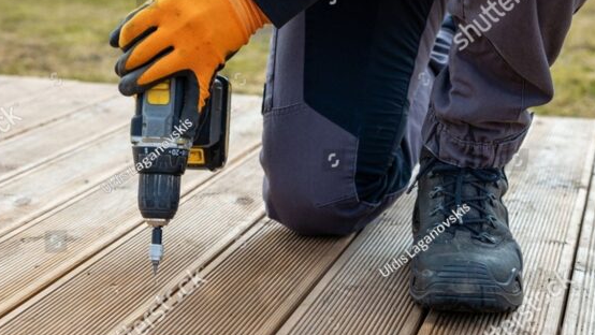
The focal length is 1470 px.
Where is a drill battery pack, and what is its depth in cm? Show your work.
Location: (213, 130)
Endpoints: (204, 168), (225, 78)
Size in the image = √((225 − 204)² + (168 − 78)²) = 92 px
True size ≈ 11.1 cm
Depth = focal length × true size ÷ size in the image = 1470 × 11.1 ÷ 92 = 177.4 cm
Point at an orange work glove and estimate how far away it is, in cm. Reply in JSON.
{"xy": [186, 33], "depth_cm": 163.6}
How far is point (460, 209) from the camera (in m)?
1.73
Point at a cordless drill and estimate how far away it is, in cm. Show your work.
Location: (176, 146)
Endpoints: (155, 275), (196, 79)
Size in the image = √((196 − 155)² + (275 − 79)²) = 200 px
True size ≈ 22.6 cm
Depth = focal length × true size ÷ size in the image = 1470 × 22.6 ÷ 200 = 166.1 cm
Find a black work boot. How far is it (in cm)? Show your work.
Location: (463, 239)
Endpoints: (450, 164), (476, 310)
Size in the image = √((476 − 450)² + (310 − 164)²) = 148 px
True size ≈ 17.3 cm
Depth = focal length × true size ÷ size in the image = 1470 × 17.3 ÷ 148 = 171.8 cm
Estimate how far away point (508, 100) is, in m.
1.70
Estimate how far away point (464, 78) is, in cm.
171.2
